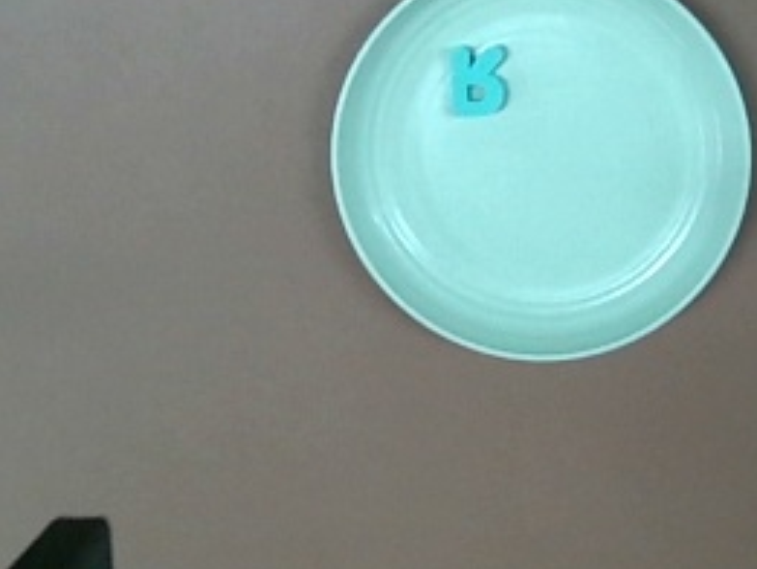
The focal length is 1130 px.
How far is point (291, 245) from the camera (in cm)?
58.1
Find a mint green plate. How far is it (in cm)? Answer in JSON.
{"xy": [543, 190], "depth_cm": 56.1}
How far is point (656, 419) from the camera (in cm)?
58.9
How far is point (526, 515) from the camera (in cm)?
60.5
